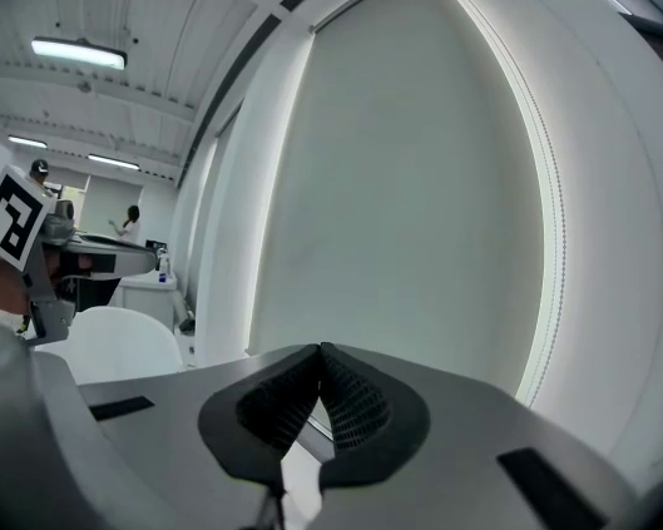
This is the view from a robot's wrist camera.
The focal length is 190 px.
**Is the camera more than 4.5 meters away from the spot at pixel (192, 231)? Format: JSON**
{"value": false}

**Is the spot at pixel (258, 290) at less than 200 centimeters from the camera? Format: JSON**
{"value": true}

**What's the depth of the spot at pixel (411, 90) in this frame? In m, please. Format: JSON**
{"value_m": 0.327}

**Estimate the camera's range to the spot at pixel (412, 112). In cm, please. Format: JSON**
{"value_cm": 32.9}

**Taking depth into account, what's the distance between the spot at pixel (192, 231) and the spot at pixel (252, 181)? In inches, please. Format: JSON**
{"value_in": 80.0}

